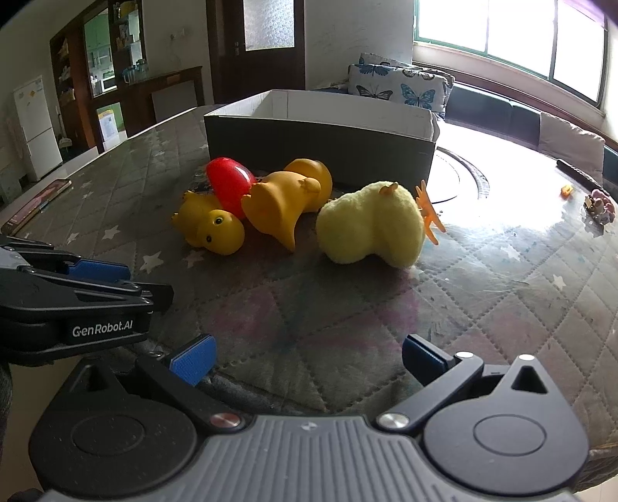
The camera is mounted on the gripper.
Query: Which object lies further away from the lens, the spot at (509, 387) or the spot at (516, 63)?
Result: The spot at (516, 63)
Query: Which object lies further away from the lens, the spot at (452, 489) or the spot at (549, 198)?
Result: The spot at (549, 198)
Query: Which object lies further away from the lens, the spot at (106, 62) or the spot at (166, 95)?
Result: The spot at (106, 62)
Query: How much distance separates the camera from the spot at (261, 370), in cm?
Result: Approx. 15.9 cm
Query: what is distance between the spot at (549, 198) and the spot at (452, 489)
I need it in cm.
Result: Approx. 48.6 cm
